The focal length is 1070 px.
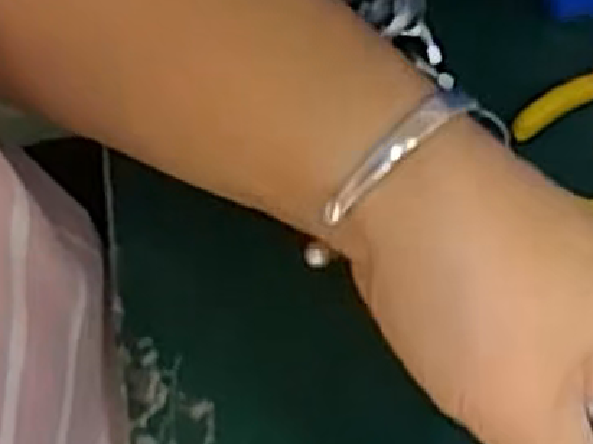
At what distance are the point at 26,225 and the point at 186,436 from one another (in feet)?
0.302

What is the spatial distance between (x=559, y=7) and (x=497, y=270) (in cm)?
14.3

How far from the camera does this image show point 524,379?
223 mm

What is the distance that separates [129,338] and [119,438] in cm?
3.1

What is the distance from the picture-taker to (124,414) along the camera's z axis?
1.075 feet

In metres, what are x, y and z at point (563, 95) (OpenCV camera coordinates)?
(0.082, -0.039, 0.321)

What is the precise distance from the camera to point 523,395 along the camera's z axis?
8.82 inches

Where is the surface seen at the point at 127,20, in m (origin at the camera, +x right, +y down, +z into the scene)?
(-0.038, -0.046, 0.255)

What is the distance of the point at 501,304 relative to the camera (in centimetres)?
22.3

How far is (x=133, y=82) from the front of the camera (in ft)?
0.858

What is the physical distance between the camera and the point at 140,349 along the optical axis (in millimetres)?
323

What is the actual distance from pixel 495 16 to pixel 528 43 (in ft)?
0.046

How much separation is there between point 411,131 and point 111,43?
0.241ft

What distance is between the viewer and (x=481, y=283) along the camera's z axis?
224 mm

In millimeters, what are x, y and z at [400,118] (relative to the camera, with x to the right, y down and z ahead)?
(23, -23, 239)

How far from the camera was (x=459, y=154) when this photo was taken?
232 mm

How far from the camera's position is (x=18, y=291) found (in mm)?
243
